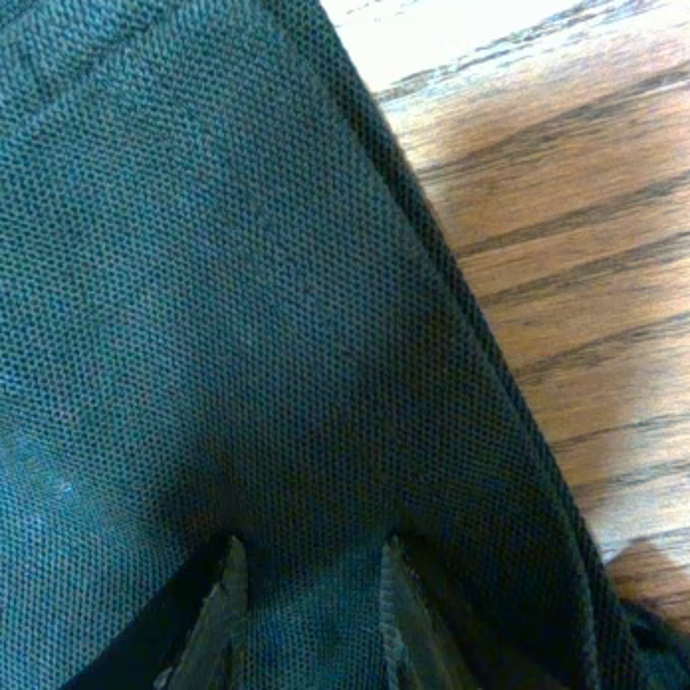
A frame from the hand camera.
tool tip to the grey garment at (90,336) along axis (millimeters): 9
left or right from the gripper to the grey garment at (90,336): left
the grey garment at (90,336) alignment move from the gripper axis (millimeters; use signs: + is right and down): -31, -33
